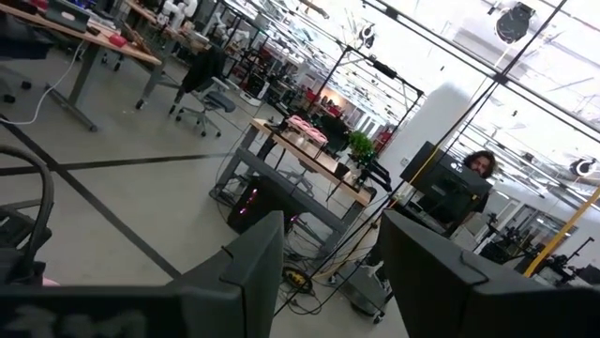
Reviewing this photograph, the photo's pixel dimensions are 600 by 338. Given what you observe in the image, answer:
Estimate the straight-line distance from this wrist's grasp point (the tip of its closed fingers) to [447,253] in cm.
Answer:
4.5

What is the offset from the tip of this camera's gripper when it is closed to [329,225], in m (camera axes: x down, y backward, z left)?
(0.448, -2.480, -0.229)

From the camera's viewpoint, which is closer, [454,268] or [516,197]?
[454,268]

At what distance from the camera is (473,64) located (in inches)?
118.42

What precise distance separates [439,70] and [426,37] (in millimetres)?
1305

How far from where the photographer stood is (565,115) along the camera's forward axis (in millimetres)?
2705

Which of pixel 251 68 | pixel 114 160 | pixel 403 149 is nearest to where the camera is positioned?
pixel 114 160

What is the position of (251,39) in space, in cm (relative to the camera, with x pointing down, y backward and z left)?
(-203.6, -471.0, 77.4)

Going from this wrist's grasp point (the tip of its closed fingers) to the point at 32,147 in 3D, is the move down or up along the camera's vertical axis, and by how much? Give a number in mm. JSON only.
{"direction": "up", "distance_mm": 171}

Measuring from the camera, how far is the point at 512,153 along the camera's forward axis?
4.299 metres

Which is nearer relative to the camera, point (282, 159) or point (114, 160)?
point (114, 160)

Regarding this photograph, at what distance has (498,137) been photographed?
4310mm

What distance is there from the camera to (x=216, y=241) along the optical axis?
2.296 m

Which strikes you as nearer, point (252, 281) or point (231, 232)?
point (252, 281)

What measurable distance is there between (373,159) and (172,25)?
101.78 inches

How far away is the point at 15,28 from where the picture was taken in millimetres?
2133

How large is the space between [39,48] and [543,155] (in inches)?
226.00

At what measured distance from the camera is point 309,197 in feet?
8.421

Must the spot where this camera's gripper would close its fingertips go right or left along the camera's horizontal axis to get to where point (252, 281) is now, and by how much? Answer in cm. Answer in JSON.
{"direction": "left", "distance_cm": 2.1}

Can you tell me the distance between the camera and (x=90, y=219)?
5.799 ft

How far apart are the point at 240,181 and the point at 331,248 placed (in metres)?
1.078

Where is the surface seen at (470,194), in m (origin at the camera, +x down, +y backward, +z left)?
(0.177, -2.240, -1.252)

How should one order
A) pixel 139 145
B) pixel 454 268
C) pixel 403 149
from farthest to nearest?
pixel 403 149 > pixel 139 145 > pixel 454 268

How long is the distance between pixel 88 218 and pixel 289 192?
1.393m

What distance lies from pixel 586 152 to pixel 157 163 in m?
5.257

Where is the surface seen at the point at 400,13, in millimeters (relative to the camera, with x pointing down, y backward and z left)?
(-1588, -3049, -1005)

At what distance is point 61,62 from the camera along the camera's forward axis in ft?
10.604
